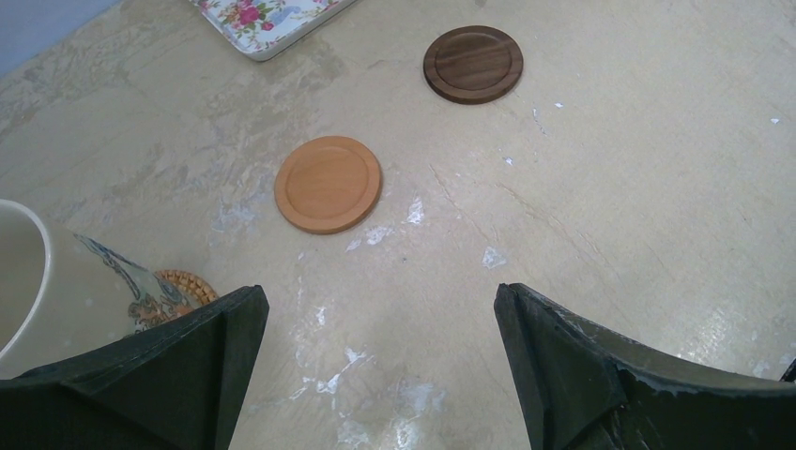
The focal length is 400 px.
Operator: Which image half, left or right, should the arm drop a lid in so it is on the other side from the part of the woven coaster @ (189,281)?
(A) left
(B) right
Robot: (B) right
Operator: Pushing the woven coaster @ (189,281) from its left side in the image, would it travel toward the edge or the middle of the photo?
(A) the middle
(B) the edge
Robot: (A) the middle
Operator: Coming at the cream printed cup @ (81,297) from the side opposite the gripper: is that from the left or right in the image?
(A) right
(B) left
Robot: (B) left
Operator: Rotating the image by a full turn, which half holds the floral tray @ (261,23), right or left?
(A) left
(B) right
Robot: (A) left
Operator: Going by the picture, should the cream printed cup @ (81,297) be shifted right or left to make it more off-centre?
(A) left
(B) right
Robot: (A) left
